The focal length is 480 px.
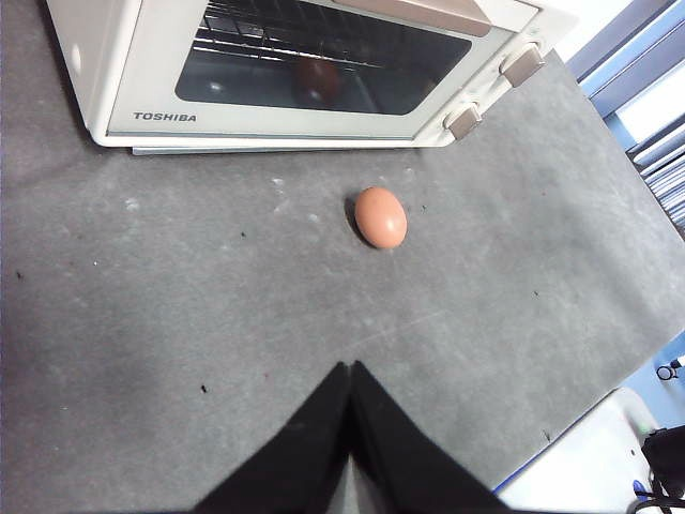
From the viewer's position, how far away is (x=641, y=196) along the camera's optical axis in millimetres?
879

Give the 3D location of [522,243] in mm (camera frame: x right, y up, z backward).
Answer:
(208, 17, -589)

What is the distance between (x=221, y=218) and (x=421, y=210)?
0.224m

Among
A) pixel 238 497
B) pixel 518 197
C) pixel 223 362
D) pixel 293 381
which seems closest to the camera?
pixel 238 497

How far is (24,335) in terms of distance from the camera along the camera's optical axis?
0.875 ft

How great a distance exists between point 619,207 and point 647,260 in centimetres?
9.9

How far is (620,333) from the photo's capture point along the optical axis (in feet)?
2.011

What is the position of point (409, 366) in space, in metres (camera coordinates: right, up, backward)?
(0.049, -0.091, -0.404)

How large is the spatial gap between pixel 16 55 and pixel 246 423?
0.998 feet

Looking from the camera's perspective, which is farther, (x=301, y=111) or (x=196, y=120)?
(x=301, y=111)

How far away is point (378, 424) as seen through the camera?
0.087m

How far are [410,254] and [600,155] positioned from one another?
580 millimetres

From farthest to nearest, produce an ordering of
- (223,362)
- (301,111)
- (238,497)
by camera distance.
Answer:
(301,111), (223,362), (238,497)

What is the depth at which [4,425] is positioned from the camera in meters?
0.244

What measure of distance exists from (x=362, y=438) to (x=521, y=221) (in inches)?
22.52

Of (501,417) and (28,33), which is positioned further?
(501,417)

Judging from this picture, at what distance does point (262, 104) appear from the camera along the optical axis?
0.351 meters

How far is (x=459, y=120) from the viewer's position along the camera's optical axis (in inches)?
18.90

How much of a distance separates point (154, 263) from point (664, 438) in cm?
53.7

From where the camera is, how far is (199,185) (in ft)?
1.234

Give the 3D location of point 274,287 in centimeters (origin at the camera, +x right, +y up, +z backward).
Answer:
(-5.8, -2.3, -36.8)

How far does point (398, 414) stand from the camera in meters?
0.090

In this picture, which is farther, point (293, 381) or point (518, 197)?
point (518, 197)
